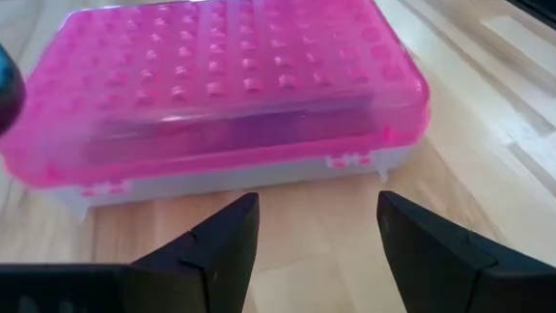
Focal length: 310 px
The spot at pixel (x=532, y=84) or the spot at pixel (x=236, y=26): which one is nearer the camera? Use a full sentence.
Of the spot at pixel (x=532, y=84) and the spot at pixel (x=236, y=26), the one in front from the camera's view is the spot at pixel (x=236, y=26).

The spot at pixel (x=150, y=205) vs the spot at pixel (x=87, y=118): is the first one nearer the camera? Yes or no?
No.

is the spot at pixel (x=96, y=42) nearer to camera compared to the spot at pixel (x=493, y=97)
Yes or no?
Yes.

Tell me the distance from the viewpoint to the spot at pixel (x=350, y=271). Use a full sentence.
From the lens, the spot at pixel (x=350, y=271) is about 15.6 centimeters away.

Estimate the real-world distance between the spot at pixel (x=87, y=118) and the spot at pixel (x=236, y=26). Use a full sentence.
Measured point to point, the spot at pixel (x=87, y=118) and the spot at pixel (x=236, y=26) are 9.6 centimeters apart.

